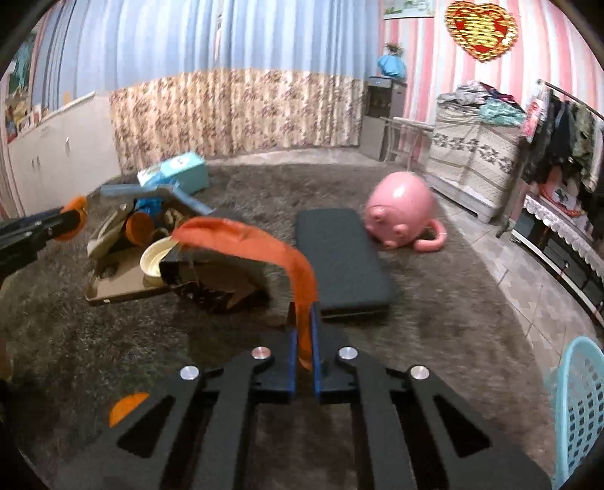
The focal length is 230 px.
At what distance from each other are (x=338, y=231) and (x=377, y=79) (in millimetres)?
2738

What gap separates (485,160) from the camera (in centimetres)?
126.7

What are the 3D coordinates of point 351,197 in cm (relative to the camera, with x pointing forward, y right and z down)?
(33.9, 7.2, -7.5)

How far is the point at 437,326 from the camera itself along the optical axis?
6.58 inches

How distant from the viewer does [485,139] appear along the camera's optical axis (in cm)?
120.1

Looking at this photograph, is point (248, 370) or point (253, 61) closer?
point (248, 370)

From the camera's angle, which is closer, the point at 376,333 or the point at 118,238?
the point at 376,333

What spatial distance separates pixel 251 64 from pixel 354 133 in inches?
60.39

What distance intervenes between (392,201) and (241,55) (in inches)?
92.39

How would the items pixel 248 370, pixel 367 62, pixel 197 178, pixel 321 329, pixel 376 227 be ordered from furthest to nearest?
pixel 367 62 > pixel 197 178 > pixel 376 227 > pixel 321 329 > pixel 248 370

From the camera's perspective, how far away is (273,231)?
0.270m

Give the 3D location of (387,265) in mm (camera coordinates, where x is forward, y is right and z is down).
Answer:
(226, 86, 18)

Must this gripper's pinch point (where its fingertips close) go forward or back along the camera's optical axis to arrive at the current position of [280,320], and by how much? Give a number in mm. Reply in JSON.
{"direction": "forward", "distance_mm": 44}

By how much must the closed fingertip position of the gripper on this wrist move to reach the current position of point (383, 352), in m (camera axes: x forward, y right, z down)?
(0.023, 0.058, 0.041)

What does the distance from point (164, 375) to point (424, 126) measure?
8.033 feet

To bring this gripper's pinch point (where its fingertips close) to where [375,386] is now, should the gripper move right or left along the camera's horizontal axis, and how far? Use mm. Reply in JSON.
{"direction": "right", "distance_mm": 21}

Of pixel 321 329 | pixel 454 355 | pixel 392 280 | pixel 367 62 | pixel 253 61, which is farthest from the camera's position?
pixel 367 62

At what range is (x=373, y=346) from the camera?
0.515ft

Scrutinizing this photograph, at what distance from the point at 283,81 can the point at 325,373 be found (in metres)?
2.600

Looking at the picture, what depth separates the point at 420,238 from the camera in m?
0.256

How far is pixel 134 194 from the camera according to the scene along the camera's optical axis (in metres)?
0.195

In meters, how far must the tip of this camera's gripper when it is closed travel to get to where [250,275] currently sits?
0.062

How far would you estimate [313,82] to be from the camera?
6.850 ft

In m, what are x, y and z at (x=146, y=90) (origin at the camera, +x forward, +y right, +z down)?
(1.363, -1.407, -1.411)

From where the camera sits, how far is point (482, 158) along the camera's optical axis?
1282 mm

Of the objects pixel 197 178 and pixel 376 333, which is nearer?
pixel 376 333

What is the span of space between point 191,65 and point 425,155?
248.5cm
